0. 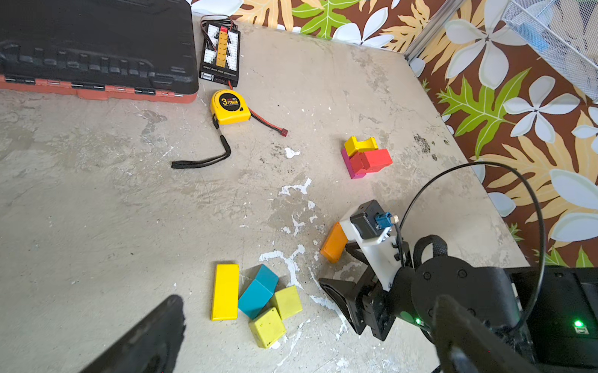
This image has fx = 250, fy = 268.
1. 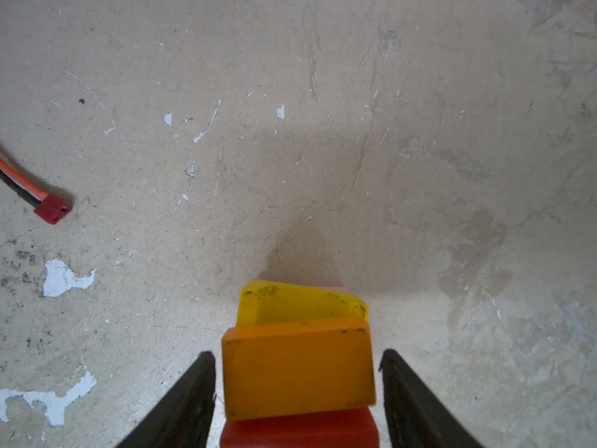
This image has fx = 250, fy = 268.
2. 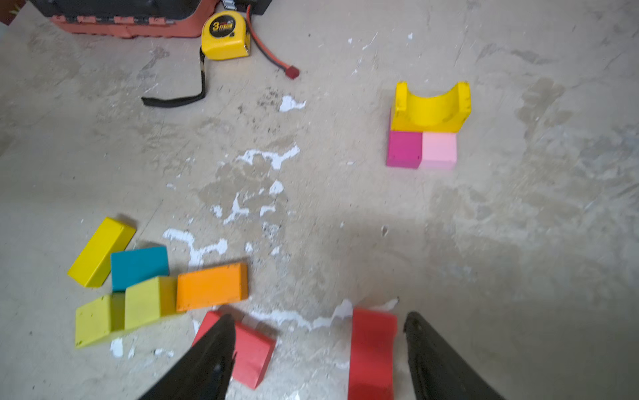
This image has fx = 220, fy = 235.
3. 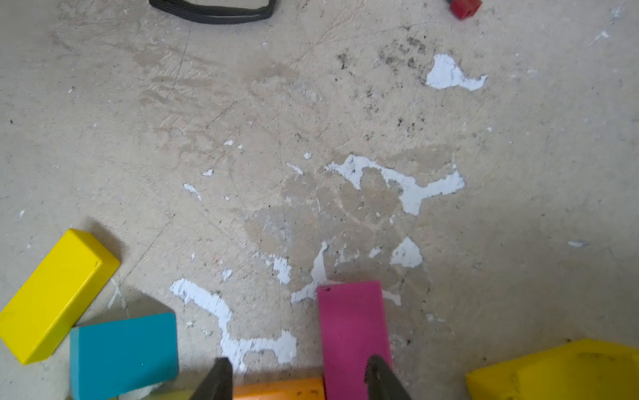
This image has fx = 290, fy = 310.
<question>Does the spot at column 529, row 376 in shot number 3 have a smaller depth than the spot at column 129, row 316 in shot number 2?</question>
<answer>Yes.</answer>
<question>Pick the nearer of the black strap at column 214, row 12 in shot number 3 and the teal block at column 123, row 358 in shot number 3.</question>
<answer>The teal block.</answer>
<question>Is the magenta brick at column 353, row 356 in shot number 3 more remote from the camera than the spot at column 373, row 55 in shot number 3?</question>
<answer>No.</answer>
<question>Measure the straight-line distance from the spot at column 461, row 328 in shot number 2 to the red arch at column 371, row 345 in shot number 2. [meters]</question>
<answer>Approximately 0.071m.</answer>
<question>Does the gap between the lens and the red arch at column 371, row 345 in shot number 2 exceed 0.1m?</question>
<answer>Yes.</answer>
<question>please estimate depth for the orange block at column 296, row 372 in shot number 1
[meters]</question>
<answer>Approximately 0.095m.</answer>
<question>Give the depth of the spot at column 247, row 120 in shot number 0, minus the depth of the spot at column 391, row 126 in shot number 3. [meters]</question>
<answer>0.276m.</answer>
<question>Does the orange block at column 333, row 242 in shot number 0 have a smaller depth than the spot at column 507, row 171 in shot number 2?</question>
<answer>No.</answer>
